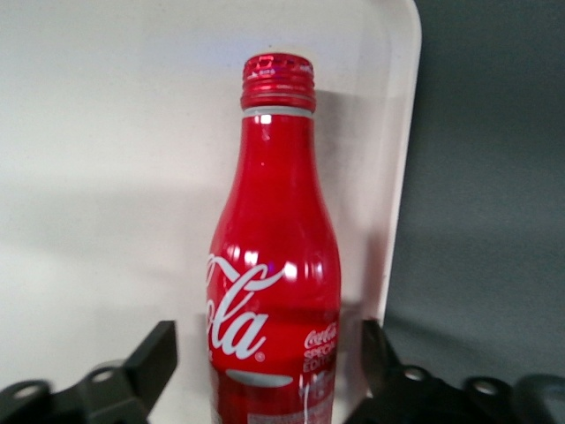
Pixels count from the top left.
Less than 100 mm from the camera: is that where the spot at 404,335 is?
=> no
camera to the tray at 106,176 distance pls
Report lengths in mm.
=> 173 mm
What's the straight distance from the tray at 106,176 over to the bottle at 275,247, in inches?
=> 4.2 in
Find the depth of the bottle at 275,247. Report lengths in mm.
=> 119 mm
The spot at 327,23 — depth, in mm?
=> 161 mm
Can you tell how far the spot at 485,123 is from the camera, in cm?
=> 16.0 cm
